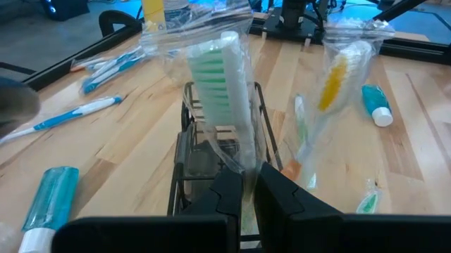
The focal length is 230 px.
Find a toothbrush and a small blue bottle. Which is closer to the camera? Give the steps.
Toothbrush: at (93, 81), depth ≈ 38.5 cm
Small blue bottle: at (378, 108), depth ≈ 34.1 cm
Compare the depths: 34.1 < 38.5
Closer to the camera: small blue bottle
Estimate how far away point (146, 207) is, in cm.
23.7
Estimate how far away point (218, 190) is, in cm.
7.2
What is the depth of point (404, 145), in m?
0.314
